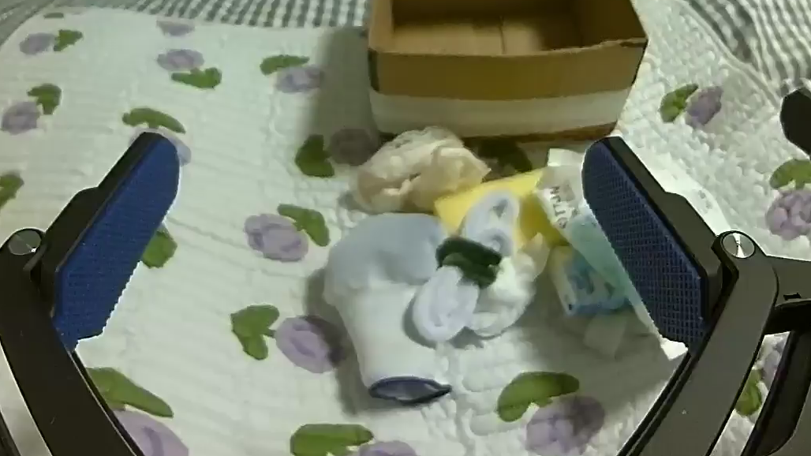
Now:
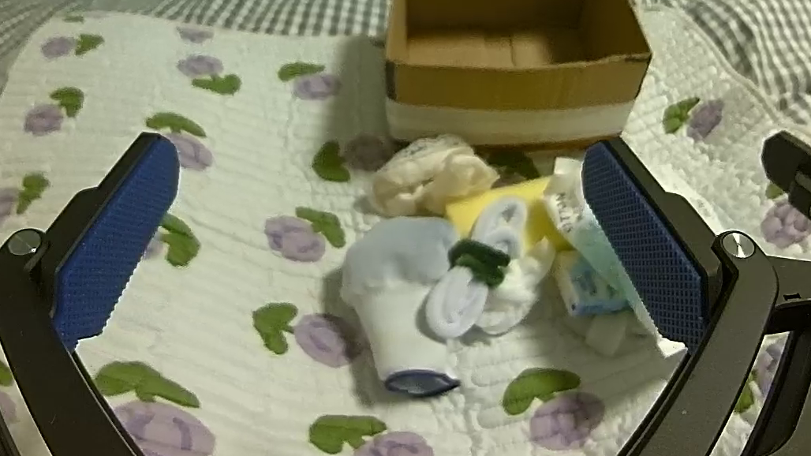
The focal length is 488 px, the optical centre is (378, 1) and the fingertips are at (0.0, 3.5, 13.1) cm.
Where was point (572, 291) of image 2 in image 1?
[568, 289]
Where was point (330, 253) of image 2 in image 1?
[313, 252]
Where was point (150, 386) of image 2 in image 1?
[120, 394]
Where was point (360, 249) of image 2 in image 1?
[344, 248]
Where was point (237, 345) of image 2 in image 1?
[215, 350]
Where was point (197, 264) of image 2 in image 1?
[173, 265]
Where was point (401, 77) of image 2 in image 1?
[384, 66]
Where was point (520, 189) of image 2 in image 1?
[512, 183]
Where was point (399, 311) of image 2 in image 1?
[384, 313]
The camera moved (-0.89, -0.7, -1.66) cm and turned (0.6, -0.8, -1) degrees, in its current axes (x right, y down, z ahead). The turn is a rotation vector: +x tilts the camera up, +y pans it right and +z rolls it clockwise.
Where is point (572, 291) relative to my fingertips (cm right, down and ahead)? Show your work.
Match in image 1: (568, 289)
Lens distortion: too large to triangulate
Depth ≈ 25.5 cm
Right of the camera ≈ 12.5 cm
Down from the camera ≈ 18.7 cm
From the fingertips = (right, down, depth) - fingertips = (12.5, 18.7, 25.5) - (0.0, 3.5, 13.1) = (12.5, 15.2, 12.4) cm
Between the fingers? no
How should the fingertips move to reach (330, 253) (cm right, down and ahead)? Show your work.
Match in image 1: (313, 252)
Lens distortion: too large to triangulate
Depth ≈ 32.8 cm
Right of the camera ≈ -3.6 cm
Down from the camera ≈ 18.8 cm
From the fingertips = (right, down, depth) - fingertips = (-3.6, 18.8, 32.8) - (0.0, 3.5, 13.1) = (-3.6, 15.3, 19.7) cm
Between the fingers? no
